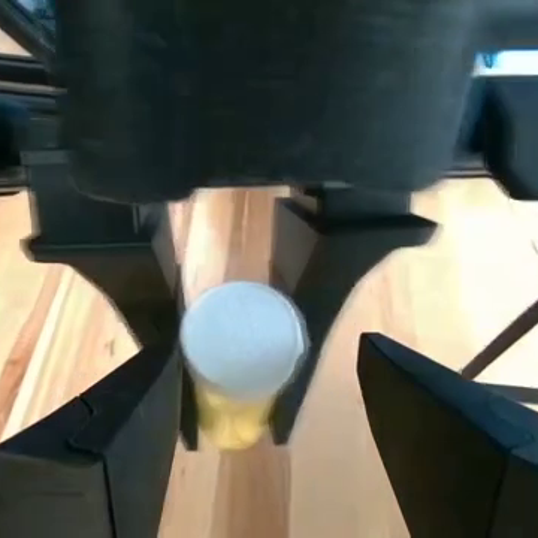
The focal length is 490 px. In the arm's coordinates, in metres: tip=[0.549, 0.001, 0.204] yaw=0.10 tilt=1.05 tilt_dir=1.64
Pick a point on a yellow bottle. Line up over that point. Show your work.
Yellow bottle: at (244, 341)
Spot straight below the gripper: (278, 351)
Error right in the image ≈ -0.008 m
Error up in the image ≈ 0.000 m
Image right, in the arm's axes = (cos(yaw), sin(yaw)) = (cos(0.10), sin(0.10)) = (0.995, 0.100)
Image up, in the arm's axes = (-sin(yaw), cos(yaw)) = (-0.100, 0.995)
Move = error right × image right + error up × image up = -0.008 × (0.995, 0.100) + 0.000 × (-0.100, 0.995) = (-0.008, -0.001) m
Goal = tip + move = (0.549, 0.001) + (-0.008, -0.001) = (0.541, 0.000) m
Distance to move = √((-0.008)² + (-0.001)²) = 0.008 m
Lined up before the move (within 0.02 m)? 0.008 < 0.02, so yes
